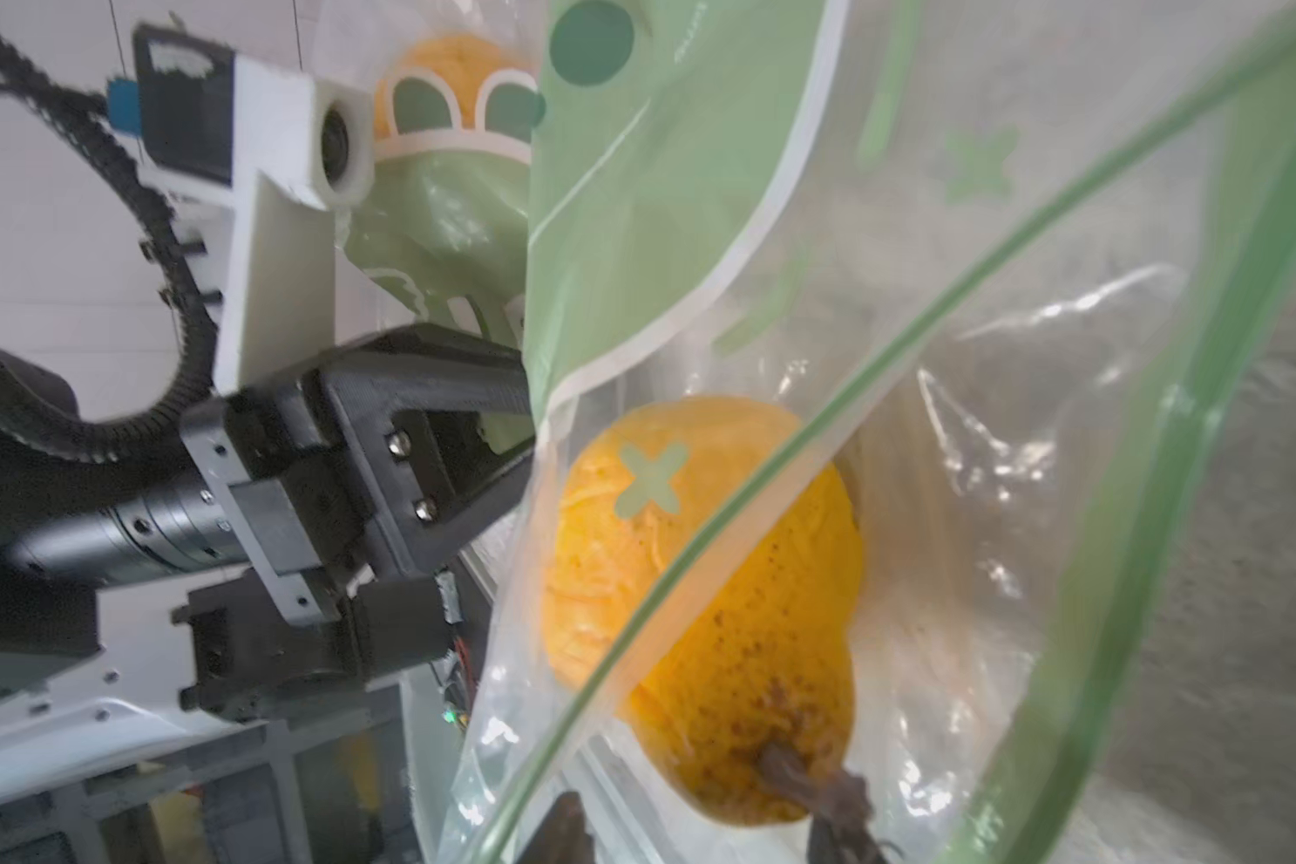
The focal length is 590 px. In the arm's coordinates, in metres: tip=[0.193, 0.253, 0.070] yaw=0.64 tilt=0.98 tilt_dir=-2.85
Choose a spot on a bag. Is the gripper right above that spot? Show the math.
Bag: pixel (934, 185)
Where the gripper would land: (711, 808)
Gap right in the image ≈ 0.001 m
Gap up in the image ≈ 0.097 m
Image right, in the arm's axes = (cos(yaw), sin(yaw)) = (cos(0.64), sin(0.64)) = (0.802, 0.597)
Image up, in the arm's axes = (-sin(yaw), cos(yaw)) = (-0.597, 0.802)
Move = gap right · image right + gap up · image up = 0.001 · (0.802, 0.597) + 0.097 · (-0.597, 0.802) = (-0.057, 0.078) m
Target = tip + move = (0.193, 0.253) + (-0.057, 0.078) = (0.136, 0.331) m
Length of the move = √((-0.057)² + 0.078²) = 0.097 m
Lined up (within 0.02 m)? 0.097 ≥ 0.02, so no
